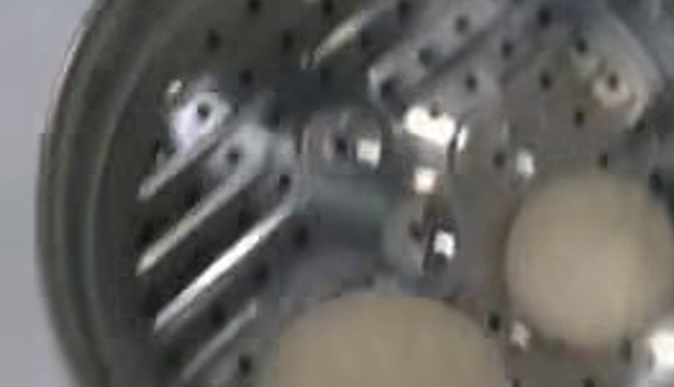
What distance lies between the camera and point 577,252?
0.350 meters

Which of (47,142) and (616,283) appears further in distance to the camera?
(616,283)

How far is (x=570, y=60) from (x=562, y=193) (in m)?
0.062

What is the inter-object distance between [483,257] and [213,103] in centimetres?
13.6

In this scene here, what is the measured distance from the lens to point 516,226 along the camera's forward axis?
36.8cm

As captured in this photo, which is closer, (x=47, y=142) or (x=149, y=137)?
(x=47, y=142)

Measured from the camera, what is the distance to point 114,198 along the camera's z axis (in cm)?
35.8

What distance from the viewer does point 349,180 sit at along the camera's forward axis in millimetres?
371

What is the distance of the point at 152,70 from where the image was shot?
37.0 cm

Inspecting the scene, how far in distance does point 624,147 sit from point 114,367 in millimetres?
238

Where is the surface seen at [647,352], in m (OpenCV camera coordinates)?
(0.135, 0.069, 0.358)

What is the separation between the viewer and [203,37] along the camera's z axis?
38.0 cm

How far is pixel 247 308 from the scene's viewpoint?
1.176 ft

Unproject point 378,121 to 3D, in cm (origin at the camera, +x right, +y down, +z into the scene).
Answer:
(1.8, -3.1, 37.7)

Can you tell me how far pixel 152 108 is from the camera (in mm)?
369

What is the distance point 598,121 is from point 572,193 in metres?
0.040

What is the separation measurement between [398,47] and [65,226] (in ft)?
0.552

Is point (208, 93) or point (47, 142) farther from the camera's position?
point (208, 93)

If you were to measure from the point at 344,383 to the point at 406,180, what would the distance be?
16.1 cm

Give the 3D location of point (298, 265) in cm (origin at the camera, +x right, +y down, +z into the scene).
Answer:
(-1.6, 3.1, 36.3)

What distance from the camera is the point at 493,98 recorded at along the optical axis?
0.379 metres
